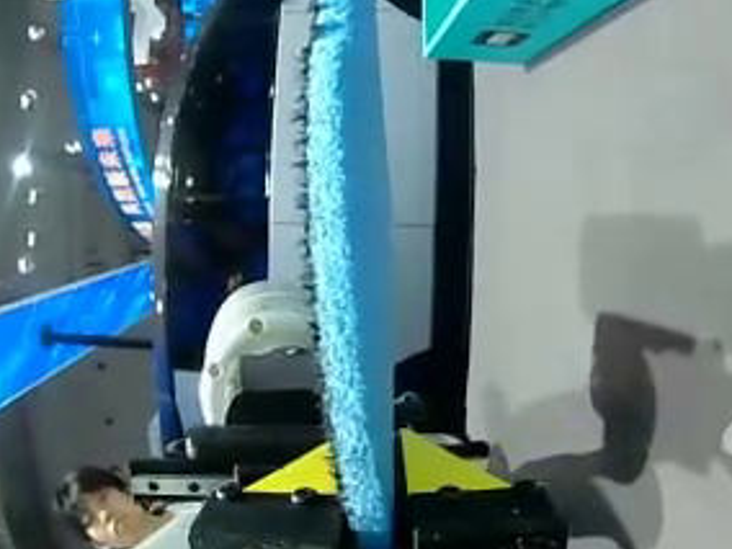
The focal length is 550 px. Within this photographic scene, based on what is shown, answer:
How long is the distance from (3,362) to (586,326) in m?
6.303

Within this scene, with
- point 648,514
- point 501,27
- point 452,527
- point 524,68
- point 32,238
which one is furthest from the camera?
point 32,238

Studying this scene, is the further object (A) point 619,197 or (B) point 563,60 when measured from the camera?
(B) point 563,60

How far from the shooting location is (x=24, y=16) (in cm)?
488.9

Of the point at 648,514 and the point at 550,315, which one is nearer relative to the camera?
the point at 648,514

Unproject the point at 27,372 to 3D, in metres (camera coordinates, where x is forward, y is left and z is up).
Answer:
(5.452, 3.955, -1.204)

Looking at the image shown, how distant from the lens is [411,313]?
271.0 cm

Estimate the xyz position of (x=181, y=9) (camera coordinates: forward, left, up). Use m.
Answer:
(5.833, 2.272, 3.196)

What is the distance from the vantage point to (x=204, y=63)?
243.2 cm

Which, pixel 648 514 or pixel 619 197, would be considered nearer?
pixel 648 514

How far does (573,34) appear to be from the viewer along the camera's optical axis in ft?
1.705

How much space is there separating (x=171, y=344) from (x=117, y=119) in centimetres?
429.8

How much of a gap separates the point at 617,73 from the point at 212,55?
2382 mm

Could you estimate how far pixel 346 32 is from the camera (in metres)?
0.069

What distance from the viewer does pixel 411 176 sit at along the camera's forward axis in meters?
2.629

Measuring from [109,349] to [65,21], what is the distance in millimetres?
4111

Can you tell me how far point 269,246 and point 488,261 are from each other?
6.302 ft

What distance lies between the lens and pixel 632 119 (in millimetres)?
423

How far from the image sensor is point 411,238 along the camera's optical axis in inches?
105.46

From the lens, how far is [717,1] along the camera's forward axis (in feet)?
0.933

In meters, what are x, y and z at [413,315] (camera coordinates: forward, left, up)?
(2.710, -0.236, -0.205)

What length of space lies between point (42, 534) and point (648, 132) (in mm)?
7727

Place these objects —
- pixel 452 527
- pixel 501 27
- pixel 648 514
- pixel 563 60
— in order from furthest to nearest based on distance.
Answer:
pixel 563 60 > pixel 501 27 > pixel 648 514 > pixel 452 527
